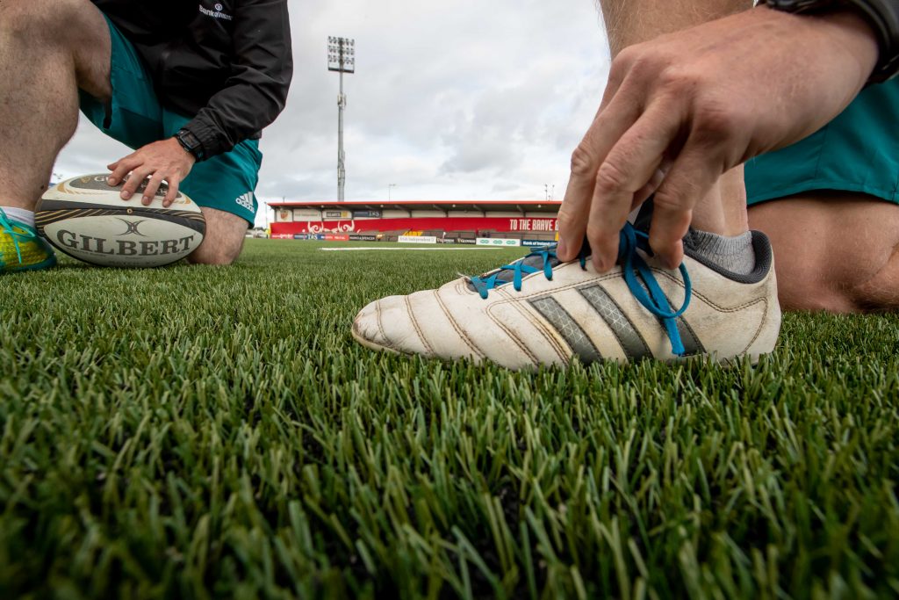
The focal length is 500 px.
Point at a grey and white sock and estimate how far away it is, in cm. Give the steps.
Location: (723, 250)
Endpoints: (684, 237), (754, 260)
Size in the image = √((754 - 684)² + (260 - 237)²) = 74 px
Physical size ≈ 5.1 cm
Depth = focal length × physical size / size in the image = 500 × 5.1 / 74 = 34.5 cm
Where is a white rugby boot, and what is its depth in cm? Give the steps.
Location: (586, 310)
Endpoints: (352, 325), (777, 300)
Size in the image = √((777 - 352)² + (325 - 300)²) = 426 px
Physical size ≈ 29.1 cm
Depth = focal length × physical size / size in the image = 500 × 29.1 / 426 = 34.2 cm
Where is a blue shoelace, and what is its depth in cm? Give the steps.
Location: (630, 277)
Endpoints: (472, 277), (691, 293)
Size in the image = √((691 - 472)² + (293 - 277)²) = 220 px
Physical size ≈ 15.0 cm
Depth = focal length × physical size / size in the image = 500 × 15.0 / 220 = 34.1 cm
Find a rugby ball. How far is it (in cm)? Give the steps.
Location: (117, 224)
Endpoints: (34, 213), (201, 236)
Size in the image = √((201 - 34)² + (236 - 213)²) = 169 px
Physical size ≈ 28.0 cm
Depth = focal length × physical size / size in the image = 500 × 28.0 / 169 = 82.8 cm
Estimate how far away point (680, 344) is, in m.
0.33
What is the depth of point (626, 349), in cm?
34.3
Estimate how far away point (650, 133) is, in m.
0.24
